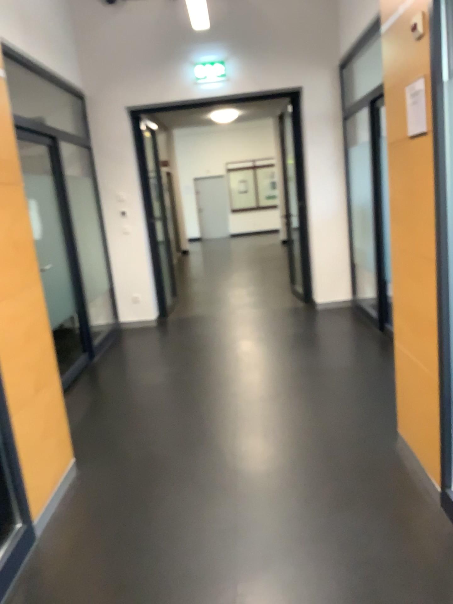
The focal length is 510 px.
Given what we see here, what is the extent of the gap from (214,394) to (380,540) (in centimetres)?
184

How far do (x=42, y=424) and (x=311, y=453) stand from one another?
140 centimetres

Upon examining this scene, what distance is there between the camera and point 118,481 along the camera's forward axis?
2691 millimetres

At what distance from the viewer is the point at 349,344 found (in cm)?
445

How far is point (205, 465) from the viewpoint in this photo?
2.76 metres

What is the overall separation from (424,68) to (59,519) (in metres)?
2.49

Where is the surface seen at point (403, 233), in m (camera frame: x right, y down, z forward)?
(0.80, -0.30, 2.31)

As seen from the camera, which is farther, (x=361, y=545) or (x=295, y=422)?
(x=295, y=422)

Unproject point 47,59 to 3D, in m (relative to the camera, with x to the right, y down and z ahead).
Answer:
(-1.54, -2.06, 4.35)

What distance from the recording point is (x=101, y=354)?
16.1 ft

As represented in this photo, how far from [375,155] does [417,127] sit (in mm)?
2291

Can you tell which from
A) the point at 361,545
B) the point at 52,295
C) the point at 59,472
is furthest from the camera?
the point at 52,295

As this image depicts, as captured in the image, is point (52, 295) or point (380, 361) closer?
point (380, 361)

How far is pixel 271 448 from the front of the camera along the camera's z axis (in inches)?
113

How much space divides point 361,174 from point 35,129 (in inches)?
111

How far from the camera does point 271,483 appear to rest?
2.52 m

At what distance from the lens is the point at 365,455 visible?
269 centimetres

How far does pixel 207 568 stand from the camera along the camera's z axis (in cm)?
200

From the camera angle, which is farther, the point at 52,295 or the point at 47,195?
the point at 52,295

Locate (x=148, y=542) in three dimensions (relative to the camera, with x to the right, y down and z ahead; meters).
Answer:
(-0.34, 1.04, 2.19)

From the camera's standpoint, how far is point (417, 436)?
241cm

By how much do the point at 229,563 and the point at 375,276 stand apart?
325 centimetres

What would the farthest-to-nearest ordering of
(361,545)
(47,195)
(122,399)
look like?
(47,195), (122,399), (361,545)
